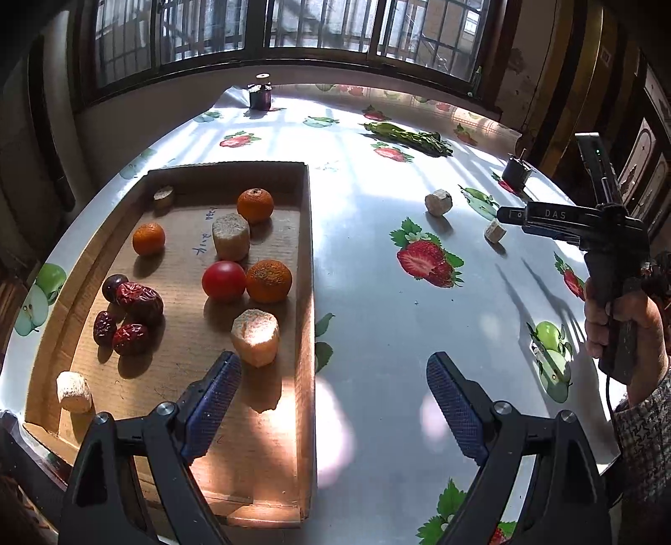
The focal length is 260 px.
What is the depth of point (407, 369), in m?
0.166
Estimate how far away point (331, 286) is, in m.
0.203
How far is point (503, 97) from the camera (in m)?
0.926
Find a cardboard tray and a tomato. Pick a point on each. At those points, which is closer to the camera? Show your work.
Cardboard tray: at (255, 476), depth ~ 11.0 cm
Tomato: at (224, 278), depth ~ 16.2 cm
Compare the depths: 11.0 < 16.2
Answer: cardboard tray
